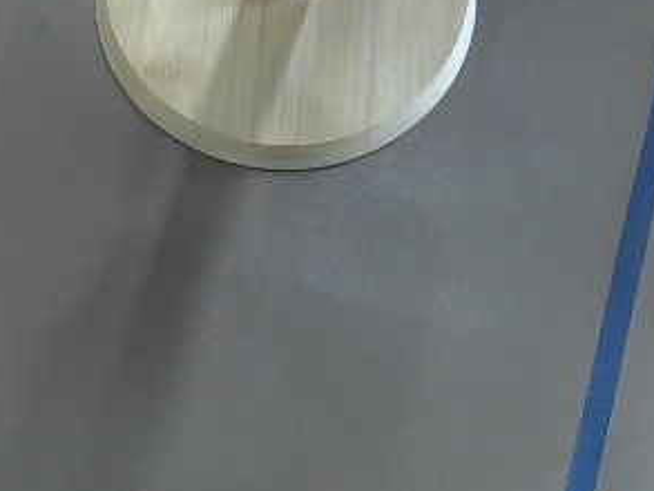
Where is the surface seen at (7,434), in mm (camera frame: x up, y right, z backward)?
(-68, -116, -362)

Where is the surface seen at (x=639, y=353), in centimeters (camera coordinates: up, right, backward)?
(-4.1, 11.4, -39.5)

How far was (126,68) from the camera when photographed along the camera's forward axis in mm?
404

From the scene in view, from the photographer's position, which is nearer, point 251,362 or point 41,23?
point 251,362

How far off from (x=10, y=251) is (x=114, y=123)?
65mm

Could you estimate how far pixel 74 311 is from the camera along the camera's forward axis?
379mm

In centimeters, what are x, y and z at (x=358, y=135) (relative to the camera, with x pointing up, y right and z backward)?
(4.2, 1.1, -40.5)

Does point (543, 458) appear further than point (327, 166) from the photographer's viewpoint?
No

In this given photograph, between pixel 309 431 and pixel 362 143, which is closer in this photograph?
pixel 309 431

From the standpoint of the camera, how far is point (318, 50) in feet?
1.348

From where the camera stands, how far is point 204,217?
1.300 ft

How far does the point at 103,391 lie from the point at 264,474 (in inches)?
2.61

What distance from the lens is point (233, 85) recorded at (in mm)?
403

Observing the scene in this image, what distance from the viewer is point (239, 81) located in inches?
15.89

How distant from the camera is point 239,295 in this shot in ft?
1.272

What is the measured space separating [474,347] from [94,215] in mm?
152

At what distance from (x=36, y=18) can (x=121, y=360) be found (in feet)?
0.481

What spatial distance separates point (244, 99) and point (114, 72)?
0.054 metres

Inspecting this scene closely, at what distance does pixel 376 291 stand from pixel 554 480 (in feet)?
0.308

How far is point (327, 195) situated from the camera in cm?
40.4

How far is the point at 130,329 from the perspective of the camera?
379mm
